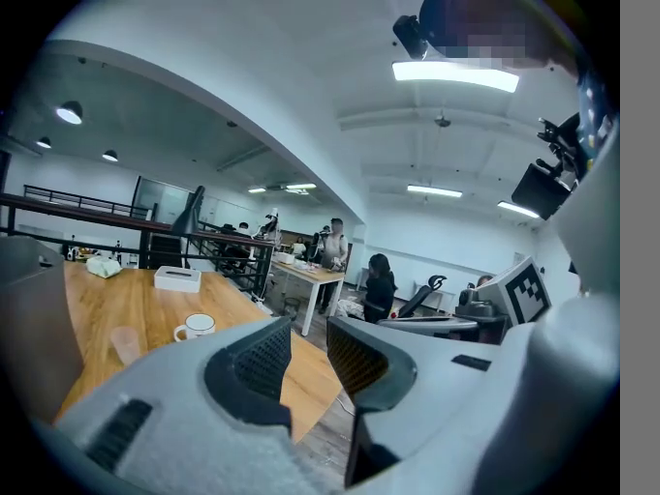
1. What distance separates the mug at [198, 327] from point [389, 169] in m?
4.33
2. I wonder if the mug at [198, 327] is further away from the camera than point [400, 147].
no
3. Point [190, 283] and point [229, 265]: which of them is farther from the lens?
point [229, 265]
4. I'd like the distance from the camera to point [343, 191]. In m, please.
2.89
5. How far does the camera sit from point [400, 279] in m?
3.95
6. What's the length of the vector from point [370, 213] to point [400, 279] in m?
2.29
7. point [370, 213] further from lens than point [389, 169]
yes
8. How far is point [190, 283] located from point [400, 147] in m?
3.81
